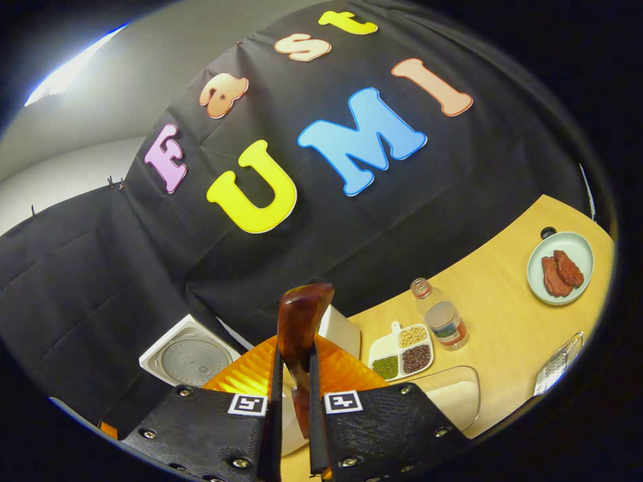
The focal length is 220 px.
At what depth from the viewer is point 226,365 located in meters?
0.563

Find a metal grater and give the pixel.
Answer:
(559, 371)

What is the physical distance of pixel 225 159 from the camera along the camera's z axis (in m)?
0.738

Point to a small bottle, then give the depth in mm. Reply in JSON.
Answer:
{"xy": [439, 323], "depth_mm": 320}

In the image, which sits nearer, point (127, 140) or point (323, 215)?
point (323, 215)

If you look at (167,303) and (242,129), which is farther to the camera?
(167,303)

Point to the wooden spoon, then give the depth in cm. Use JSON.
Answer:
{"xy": [299, 328], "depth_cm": 9.7}

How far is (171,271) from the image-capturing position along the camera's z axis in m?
1.088

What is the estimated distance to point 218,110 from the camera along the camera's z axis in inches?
25.86

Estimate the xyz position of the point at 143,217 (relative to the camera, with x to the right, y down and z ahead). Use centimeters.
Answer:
(-110.0, -17.9, 99.7)

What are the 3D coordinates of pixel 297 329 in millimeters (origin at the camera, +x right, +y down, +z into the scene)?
(-11, 49, 97)

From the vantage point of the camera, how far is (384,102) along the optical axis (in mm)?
544

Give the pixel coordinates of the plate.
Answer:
(559, 268)

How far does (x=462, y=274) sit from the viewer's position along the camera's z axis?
530 millimetres

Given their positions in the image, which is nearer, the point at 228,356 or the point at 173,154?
the point at 228,356

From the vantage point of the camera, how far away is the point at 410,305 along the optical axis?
58.7cm

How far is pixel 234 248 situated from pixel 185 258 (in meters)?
0.379

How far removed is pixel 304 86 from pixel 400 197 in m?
0.553

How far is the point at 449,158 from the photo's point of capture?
0.563 m

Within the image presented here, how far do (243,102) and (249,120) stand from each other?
0.106 meters

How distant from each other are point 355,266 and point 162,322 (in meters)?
1.085
